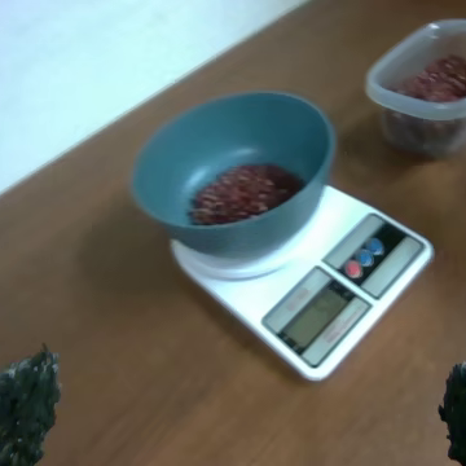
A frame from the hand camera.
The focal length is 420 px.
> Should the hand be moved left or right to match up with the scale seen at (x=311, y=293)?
Right
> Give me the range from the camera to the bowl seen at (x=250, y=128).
0.409 m
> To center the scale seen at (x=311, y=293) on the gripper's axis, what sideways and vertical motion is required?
0.042 m to the right / 0.117 m down
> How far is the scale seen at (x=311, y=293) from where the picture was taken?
0.335 m
